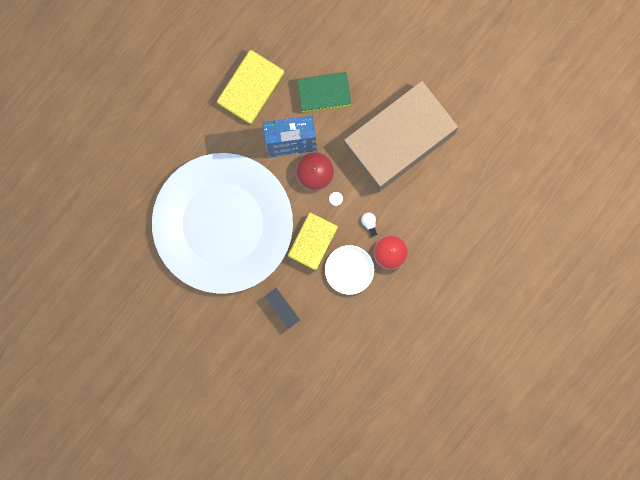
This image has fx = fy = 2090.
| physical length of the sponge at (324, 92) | 0.09 metres |
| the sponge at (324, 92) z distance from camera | 3.70 metres |
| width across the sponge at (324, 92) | 0.06 metres |
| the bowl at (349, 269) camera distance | 3.71 metres |
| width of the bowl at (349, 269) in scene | 0.09 metres |
